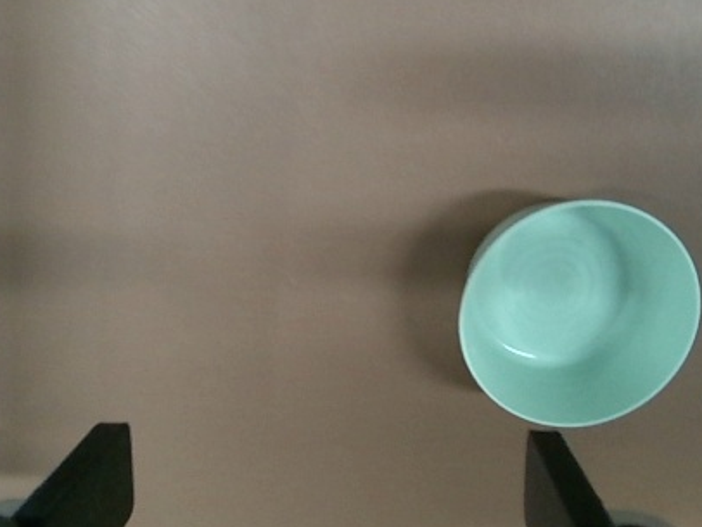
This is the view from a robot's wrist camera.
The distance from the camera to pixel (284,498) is 41.4 cm.
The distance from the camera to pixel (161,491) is 41.2 cm.
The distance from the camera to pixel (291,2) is 32.1 cm.
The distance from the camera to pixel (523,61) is 33.1 cm.
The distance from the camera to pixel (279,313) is 37.5 cm.
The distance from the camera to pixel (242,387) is 39.0 cm.
